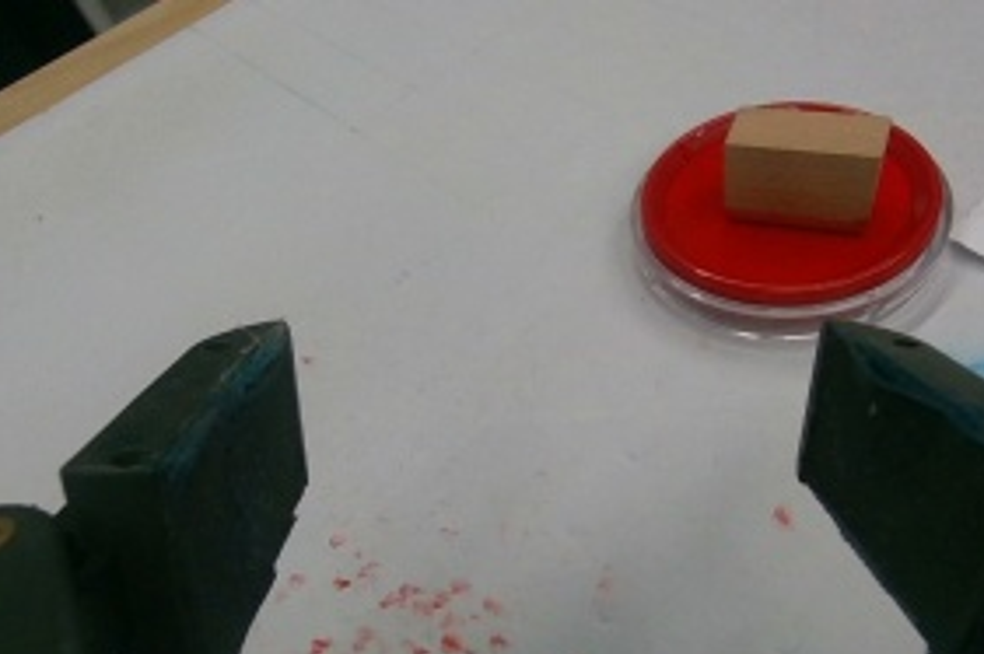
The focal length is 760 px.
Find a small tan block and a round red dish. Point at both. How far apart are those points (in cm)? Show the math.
Small tan block: at (807, 155), depth ~ 17.7 cm
Round red dish: at (754, 264), depth ~ 18.7 cm
Difference in the image plane ~ 2.5 cm
Depth difference = 18.7 - 17.7 = 1.0 cm
Distance = sqrt(difference in the image plane**2 + depth difference**2) = sqrt(2.5**2 + 1.0**2) = 2.7 cm
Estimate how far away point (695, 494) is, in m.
0.17
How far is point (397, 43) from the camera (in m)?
0.31
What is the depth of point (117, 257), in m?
0.27
